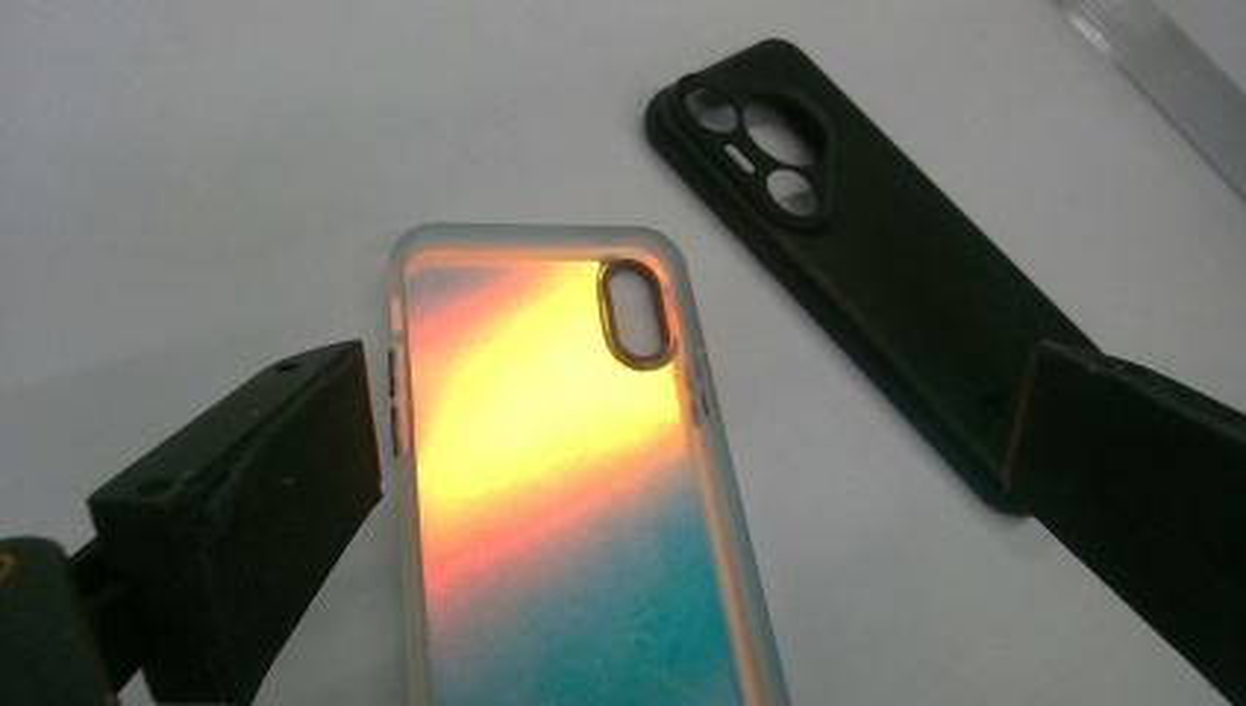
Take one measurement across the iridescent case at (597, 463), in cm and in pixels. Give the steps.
Actual span ≈ 7.7 cm
Endpoints: (400, 478), (726, 454)
Apparent span = √((726 − 400)² + (478 − 454)²) = 327 px
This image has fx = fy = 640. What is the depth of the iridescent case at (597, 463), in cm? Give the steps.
Distance = focal length × actual span / apparent span = 640 × 7.7 / 327 = 15.1 cm
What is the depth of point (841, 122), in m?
0.215
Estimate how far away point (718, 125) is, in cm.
19.8
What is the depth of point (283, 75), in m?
0.165
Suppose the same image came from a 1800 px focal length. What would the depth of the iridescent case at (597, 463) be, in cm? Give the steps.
Distance = focal length × actual span / apparent span = 1800 × 7.7 / 327 = 42.4 cm
